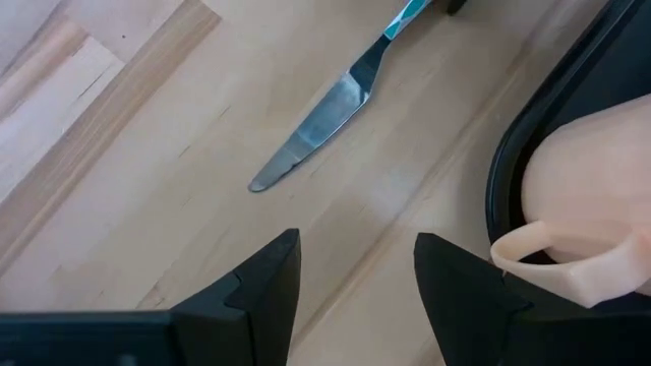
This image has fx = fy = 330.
remaining TCP advance to the cup at (590,215)? 0.02m.
left or right to line up w/ the cup at (590,215)? Right.
